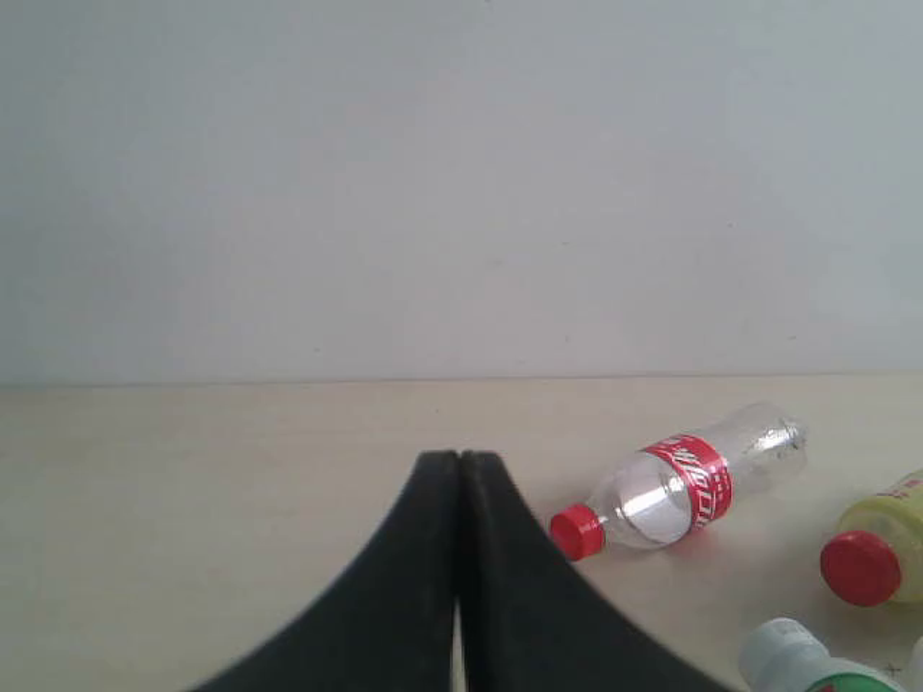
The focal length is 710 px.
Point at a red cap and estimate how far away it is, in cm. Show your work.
Location: (860, 568)
Endpoints: (835, 593), (886, 542)
Apparent size = sqrt((886 - 835)**2 + (593 - 542)**2) = 72 px
True size ~ 4.3 cm
Depth = focal length * true size / apparent size = 710 * 4.3 / 72 = 42.4 cm
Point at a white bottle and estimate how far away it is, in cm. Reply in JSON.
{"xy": [674, 486], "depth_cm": 45.6}
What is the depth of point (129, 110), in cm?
55.9
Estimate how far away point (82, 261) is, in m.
0.61
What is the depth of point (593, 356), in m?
0.71
